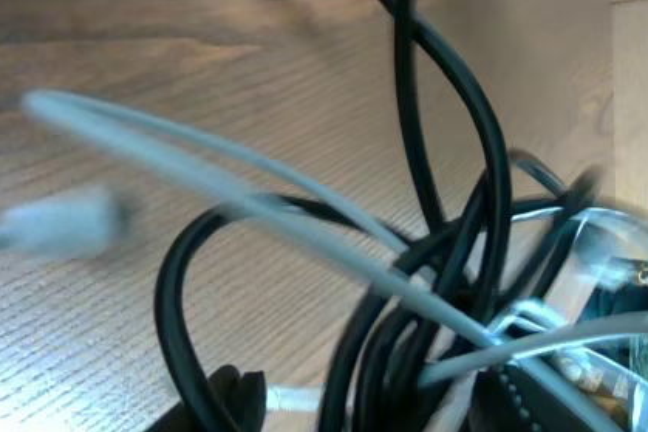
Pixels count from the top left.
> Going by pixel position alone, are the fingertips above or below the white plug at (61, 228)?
Below.
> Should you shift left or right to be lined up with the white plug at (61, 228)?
Left.
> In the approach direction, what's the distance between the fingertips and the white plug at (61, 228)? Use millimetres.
82 millimeters.
